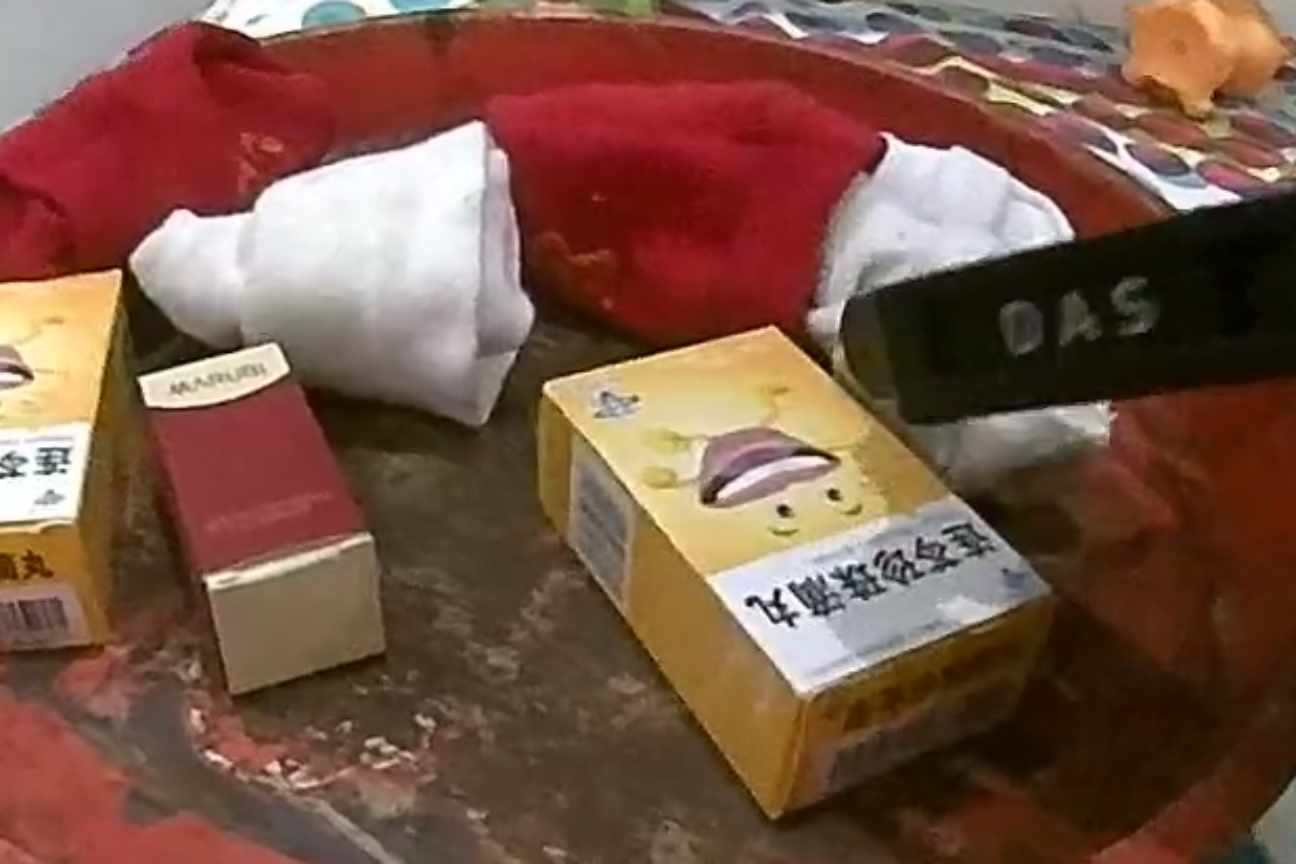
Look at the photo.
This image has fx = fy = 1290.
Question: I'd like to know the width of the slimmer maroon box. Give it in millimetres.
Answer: around 29 millimeters

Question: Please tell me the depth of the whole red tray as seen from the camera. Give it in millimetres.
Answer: around 195 millimeters

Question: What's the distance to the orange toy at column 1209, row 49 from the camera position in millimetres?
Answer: around 412 millimeters

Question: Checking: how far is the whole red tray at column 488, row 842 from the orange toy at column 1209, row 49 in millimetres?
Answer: around 421 millimeters

